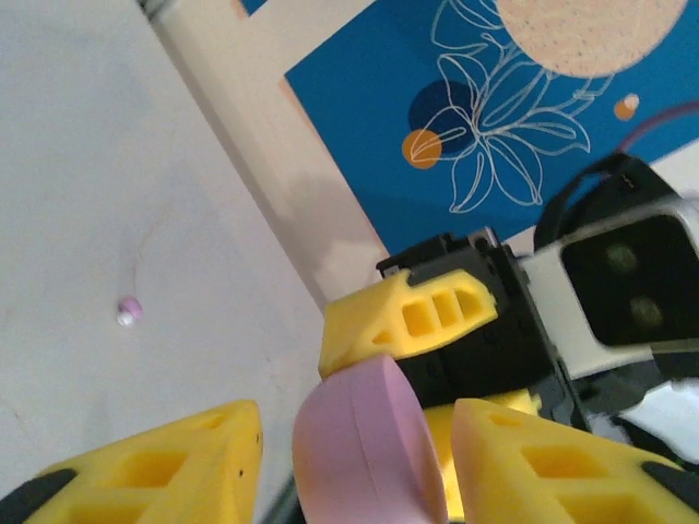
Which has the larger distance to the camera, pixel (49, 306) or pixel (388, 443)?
Pixel (49, 306).
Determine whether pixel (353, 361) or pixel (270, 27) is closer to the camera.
Pixel (353, 361).
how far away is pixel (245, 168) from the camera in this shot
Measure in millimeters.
759 mm.
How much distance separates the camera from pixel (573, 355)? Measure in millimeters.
173 mm.
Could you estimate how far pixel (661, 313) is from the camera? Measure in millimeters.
132 mm.
